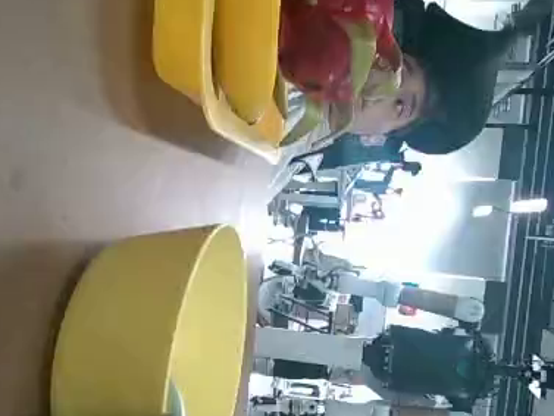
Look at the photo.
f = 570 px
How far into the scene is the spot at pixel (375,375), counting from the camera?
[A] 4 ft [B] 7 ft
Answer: B
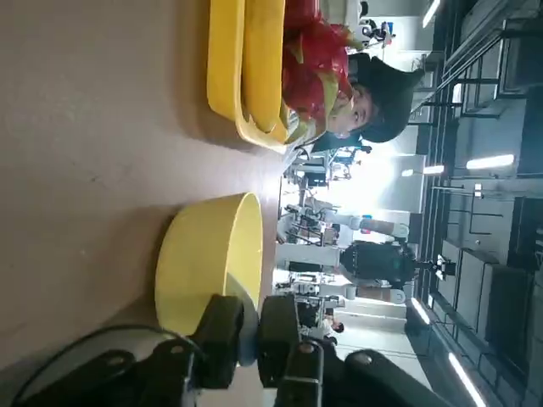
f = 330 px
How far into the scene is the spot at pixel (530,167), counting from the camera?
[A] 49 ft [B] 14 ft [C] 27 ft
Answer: B
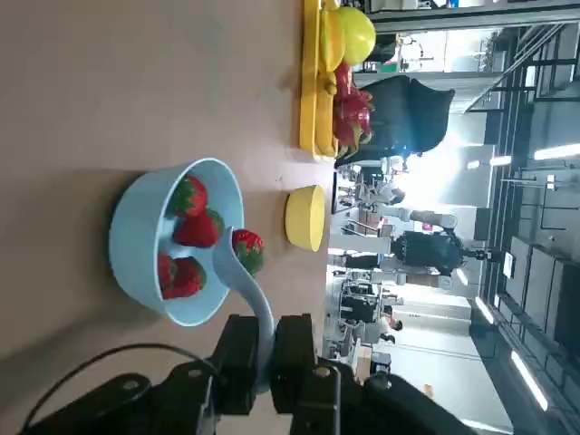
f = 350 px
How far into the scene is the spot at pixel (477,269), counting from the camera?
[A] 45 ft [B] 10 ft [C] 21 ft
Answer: C
